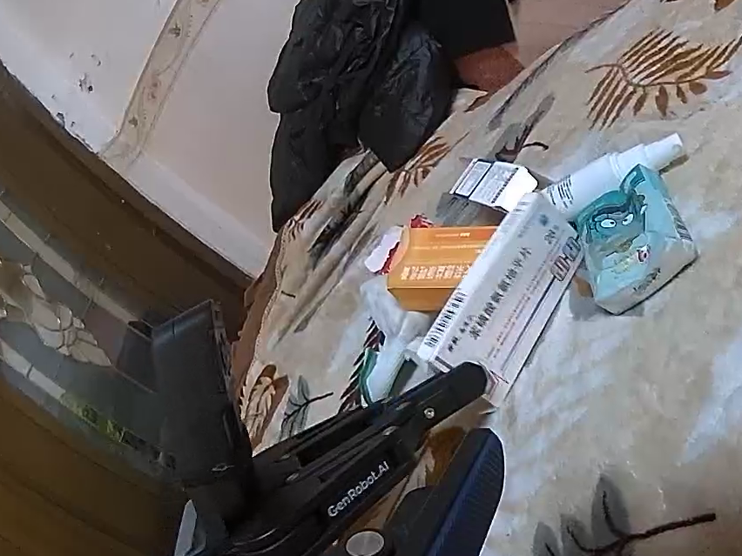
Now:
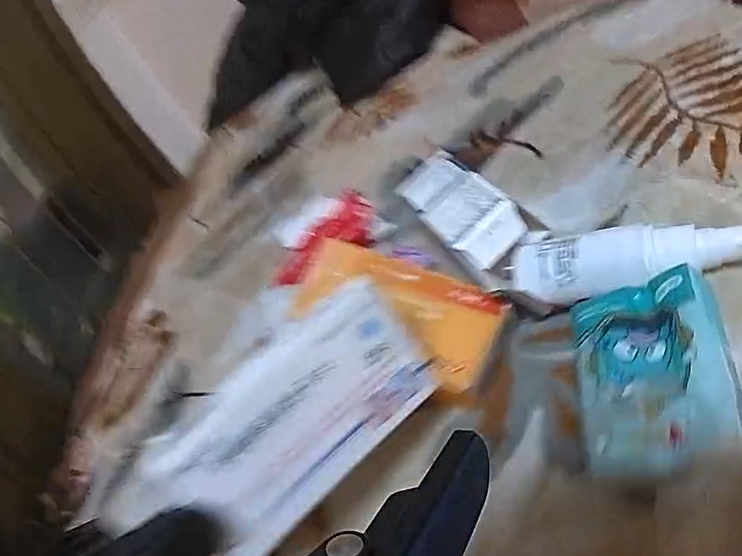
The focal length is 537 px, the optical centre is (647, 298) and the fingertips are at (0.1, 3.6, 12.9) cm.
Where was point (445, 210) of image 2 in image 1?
[483, 189]
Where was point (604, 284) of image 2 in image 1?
[592, 196]
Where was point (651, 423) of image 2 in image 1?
[625, 252]
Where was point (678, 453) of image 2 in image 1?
[647, 265]
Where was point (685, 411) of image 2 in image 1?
[645, 239]
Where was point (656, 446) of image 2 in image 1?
[630, 265]
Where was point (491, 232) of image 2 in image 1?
[514, 187]
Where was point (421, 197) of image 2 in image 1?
[465, 189]
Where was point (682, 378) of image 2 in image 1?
[641, 222]
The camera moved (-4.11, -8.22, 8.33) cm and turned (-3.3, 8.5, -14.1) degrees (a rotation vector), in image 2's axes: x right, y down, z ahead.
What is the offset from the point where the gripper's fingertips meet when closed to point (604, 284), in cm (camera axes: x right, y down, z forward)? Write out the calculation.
In image 1: (592, 196)
Lens distortion: small
Without the rotation = (592, 196) rotated by (3.3, -8.5, 14.1) degrees = (541, 140)
Disparity in y = 140 - 284 = -144 px
Pixels from centre = 140 - 298 = -158 px
Depth = (focal length * move down - pixels from centre * move ahead) / disparity = (537 * (-8.22) - (-158) * 8.33) / (-144) = (-4414.14 - (-1316.14)) / (-144) = -3098 / (-144) = 21.5 cm
Right of the camera = (x - centre x) * depth / focal length = (604 - 647) * 21.5 / 537 = -1.7 cm
Down from the camera = (y - centre y) * depth / focal length = (284 - 298) * 21.5 / 537 = -0.6 cm
From the fingertips = (right, down, depth) - fingertips = (-1.7, -0.6, 21.5) - (0.1, 3.6, 12.9) = (-1.8, -4.2, 8.6) cm
If I closed now, would that point be between the fingertips? no
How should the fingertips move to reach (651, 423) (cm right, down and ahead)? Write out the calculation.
In image 1: (625, 252)
Lens distortion: small
Without the rotation = (625, 252) rotated by (3.3, -8.5, 14.1) degrees = (561, 206)
Disparity in y = 206 - 423 = -217 px
Pixels from centre = 206 - 298 = -92 px
Depth = (focal length * move down - pixels from centre * move ahead) / disparity = (537 * (-8.22) - (-92) * 8.33) / (-217) = (-4414.14 - (-766.36)) / (-217) = -3647.78 / (-217) = 16.8 cm
Right of the camera = (x - centre x) * depth / focal length = (651 - 647) * 16.8 / 537 = 0.1 cm
Down from the camera = (y - centre y) * depth / focal length = (423 - 298) * 16.8 / 537 = 3.9 cm
From the fingertips = (right, down, depth) - fingertips = (0.1, 3.9, 16.8) - (0.1, 3.6, 12.9) = (0.0, 0.3, 3.9) cm
If I closed now, would that point be between the fingertips? no
